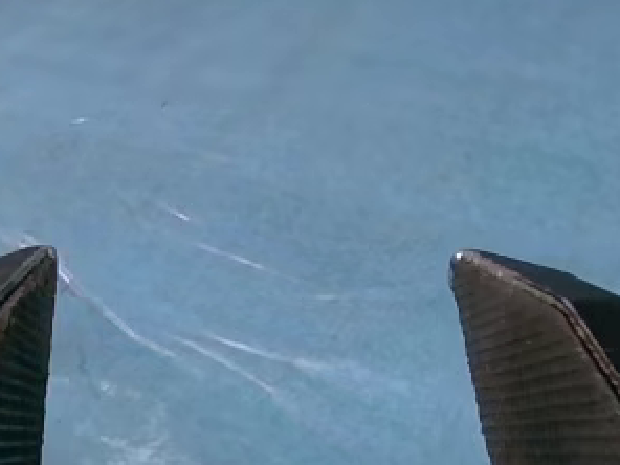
<question>Estimate the true distance between point (292, 15) and point (170, 38). No need to be exact.</question>
<answer>Around 6 centimetres</answer>
<question>Estimate the true distance between point (275, 367) and point (522, 443). No need to be exact.</question>
<answer>Around 14 centimetres</answer>
<question>Estimate the true distance between point (24, 317) and point (109, 430). No need to be exact.</question>
<answer>Around 15 centimetres</answer>
<question>Where along the depth axis is point (109, 430), counting from the camera? No need to be exact.</question>
<answer>Around 23 centimetres</answer>
<question>Give me the depth of point (212, 384). No need to be exact.</question>
<answer>Around 23 centimetres</answer>
<question>Which of these is closer to the viewer: point (292, 15) or point (275, 367)?</question>
<answer>Point (275, 367)</answer>
